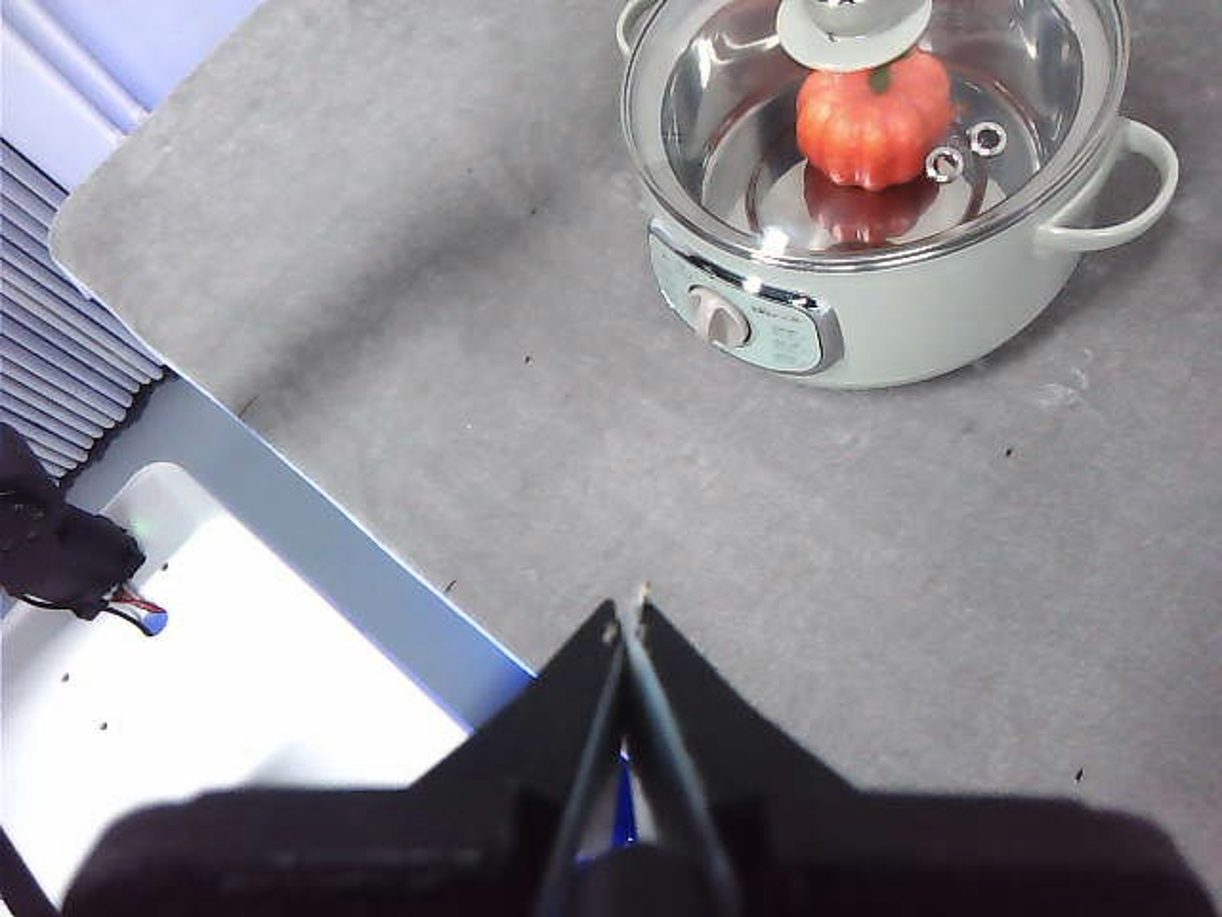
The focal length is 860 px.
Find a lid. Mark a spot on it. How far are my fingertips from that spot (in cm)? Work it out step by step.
Where the fingertips would meet: at (625, 621), depth ≈ 13.4 cm
Lid: at (1033, 67), depth ≈ 46.3 cm
Ahead = object depth - fingertip depth = 46.3 - 13.4 = 32.9 cm
Right of the fingertips ≈ 21.8 cm
Down from the fingertips ≈ -23.4 cm
Straight-line distance = sqrt(ahead^2 + right^2 + down^2) = sqrt(32.9^2 + 21.8^2 + (-23.4)^2) = 45.9 cm
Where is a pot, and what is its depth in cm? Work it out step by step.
Location: (898, 291)
Edges: (646, 193), (1173, 193)
Apparent size = 1173 - 646 = 527 px
True size ≈ 23.9 cm
Depth = focal length * true size / apparent size = 860 * 23.9 / 527 = 39.0 cm
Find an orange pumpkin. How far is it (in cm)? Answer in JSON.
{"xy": [871, 125], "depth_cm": 45.8}
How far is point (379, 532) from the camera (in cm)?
55.3
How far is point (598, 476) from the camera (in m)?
0.53
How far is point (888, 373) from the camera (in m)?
0.46
